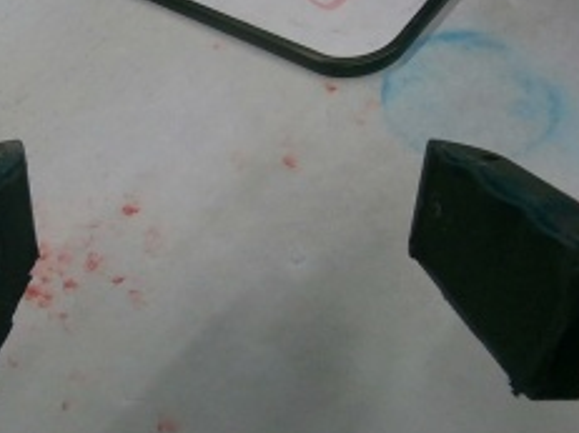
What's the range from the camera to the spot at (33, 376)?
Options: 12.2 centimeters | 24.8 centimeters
12.2 centimeters
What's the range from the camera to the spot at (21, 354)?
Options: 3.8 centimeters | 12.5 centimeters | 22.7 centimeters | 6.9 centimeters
12.5 centimeters
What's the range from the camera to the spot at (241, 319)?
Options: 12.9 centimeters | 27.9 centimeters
12.9 centimeters
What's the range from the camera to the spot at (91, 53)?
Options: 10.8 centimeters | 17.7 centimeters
17.7 centimeters
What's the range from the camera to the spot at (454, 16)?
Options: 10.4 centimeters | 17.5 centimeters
17.5 centimeters
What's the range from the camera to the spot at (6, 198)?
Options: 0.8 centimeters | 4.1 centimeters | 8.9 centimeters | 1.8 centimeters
8.9 centimeters
